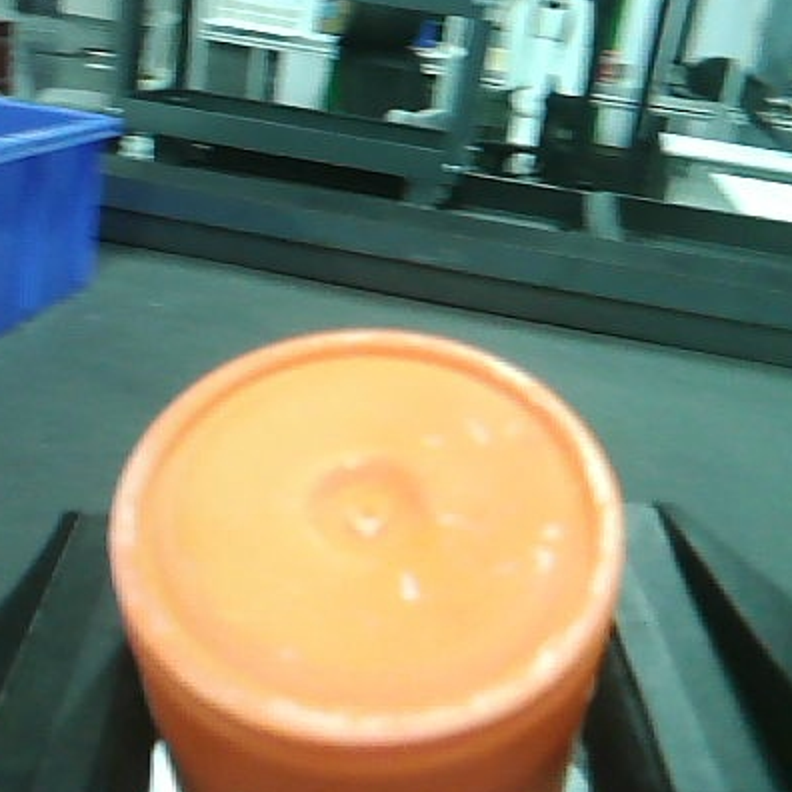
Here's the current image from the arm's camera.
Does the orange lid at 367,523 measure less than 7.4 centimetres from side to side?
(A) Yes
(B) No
A

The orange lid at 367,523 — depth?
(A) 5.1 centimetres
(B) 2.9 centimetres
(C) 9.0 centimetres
C

